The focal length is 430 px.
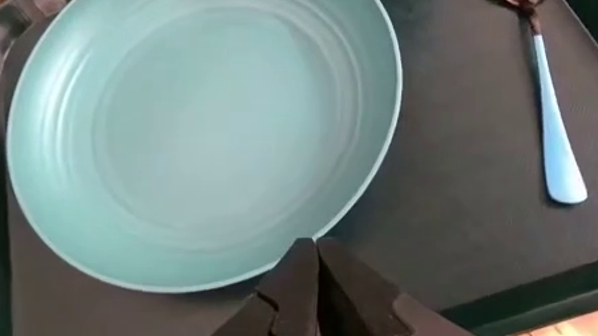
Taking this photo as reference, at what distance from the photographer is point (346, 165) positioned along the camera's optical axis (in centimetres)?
26.6

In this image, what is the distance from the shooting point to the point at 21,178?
0.26 metres

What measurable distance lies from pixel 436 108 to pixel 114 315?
0.803 ft

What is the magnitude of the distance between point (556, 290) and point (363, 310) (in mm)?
214

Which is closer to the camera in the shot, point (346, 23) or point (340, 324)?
point (340, 324)

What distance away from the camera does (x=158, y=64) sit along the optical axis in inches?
12.77

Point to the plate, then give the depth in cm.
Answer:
(198, 109), 30.4 cm

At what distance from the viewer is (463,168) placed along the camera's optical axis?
0.891 feet

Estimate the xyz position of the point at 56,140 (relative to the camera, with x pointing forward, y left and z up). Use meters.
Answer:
(0.290, 0.169, 0.019)

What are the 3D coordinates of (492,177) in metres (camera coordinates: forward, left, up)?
(0.267, -0.116, -0.006)

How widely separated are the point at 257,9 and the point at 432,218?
198 millimetres

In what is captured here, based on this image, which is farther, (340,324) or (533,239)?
(533,239)

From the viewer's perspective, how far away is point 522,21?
31.2 cm

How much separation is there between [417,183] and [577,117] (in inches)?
4.26

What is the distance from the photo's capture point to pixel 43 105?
0.968 ft

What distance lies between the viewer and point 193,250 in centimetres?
25.4

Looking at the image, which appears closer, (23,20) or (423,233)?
(423,233)

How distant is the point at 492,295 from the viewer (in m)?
0.24
